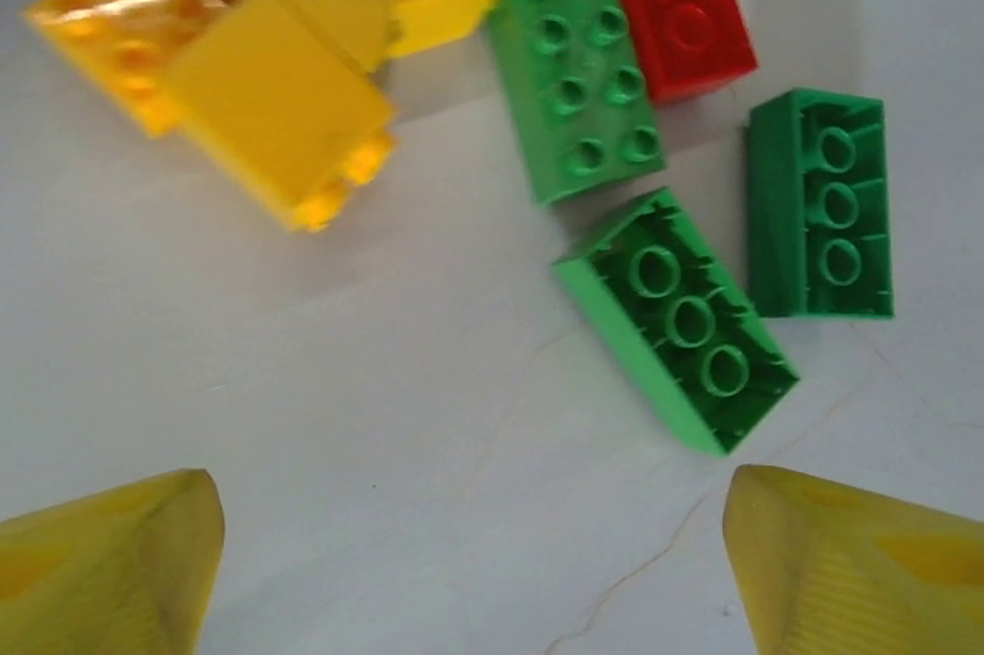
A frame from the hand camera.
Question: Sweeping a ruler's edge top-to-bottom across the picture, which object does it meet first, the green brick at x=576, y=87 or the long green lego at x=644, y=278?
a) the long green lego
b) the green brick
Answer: b) the green brick

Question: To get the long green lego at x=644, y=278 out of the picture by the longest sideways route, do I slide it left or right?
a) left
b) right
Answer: a) left

